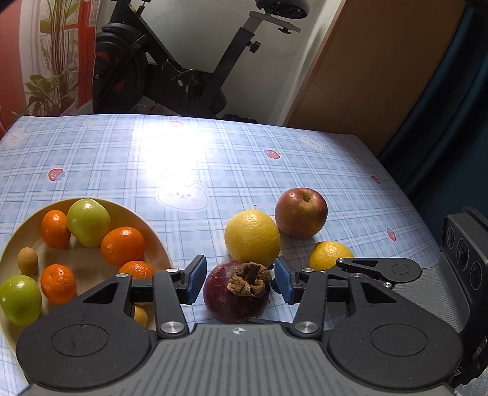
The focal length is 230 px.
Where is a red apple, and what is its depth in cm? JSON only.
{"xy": [300, 210], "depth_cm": 25.3}
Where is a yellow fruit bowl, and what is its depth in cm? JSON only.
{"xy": [87, 263], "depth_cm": 17.8}
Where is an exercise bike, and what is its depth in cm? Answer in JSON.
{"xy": [124, 76], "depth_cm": 86.3}
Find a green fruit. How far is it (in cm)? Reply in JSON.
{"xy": [88, 220], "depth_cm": 16.5}
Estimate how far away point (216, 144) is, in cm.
37.8
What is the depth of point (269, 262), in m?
0.211
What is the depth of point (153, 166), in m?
0.301
